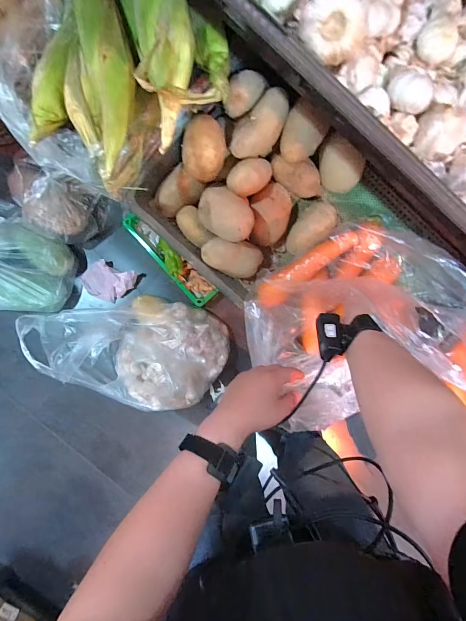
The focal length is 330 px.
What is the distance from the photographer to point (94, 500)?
4.366 feet

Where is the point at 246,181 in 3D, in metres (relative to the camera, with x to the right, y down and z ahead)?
(0.022, -0.209, 0.538)

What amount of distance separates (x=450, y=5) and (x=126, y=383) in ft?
3.921

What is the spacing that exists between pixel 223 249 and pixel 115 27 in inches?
13.56

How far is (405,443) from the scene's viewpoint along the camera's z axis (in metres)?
0.308

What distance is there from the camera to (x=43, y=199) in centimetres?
105.4

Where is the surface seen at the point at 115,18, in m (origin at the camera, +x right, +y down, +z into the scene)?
(-0.167, -0.415, 0.474)

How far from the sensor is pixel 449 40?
35.7 centimetres

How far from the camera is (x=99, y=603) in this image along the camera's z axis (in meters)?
0.280

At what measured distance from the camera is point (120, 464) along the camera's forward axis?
53.49 inches

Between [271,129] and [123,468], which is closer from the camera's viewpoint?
[271,129]

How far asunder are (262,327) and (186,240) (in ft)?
0.711

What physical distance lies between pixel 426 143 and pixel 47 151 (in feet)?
1.870

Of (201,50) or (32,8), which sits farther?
(32,8)

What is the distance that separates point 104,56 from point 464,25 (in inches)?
17.45

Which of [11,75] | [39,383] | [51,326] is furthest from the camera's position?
[39,383]

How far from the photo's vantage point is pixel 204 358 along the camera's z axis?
1.168 m

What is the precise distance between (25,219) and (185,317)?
1.994 ft

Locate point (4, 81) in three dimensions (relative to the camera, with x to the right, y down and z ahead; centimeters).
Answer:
(-38.4, -38.6, 56.2)

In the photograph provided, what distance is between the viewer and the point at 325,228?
0.611 metres

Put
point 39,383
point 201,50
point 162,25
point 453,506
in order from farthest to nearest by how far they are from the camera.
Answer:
1. point 39,383
2. point 201,50
3. point 162,25
4. point 453,506

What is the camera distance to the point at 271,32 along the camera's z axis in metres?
0.343

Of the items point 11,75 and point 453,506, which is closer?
point 453,506
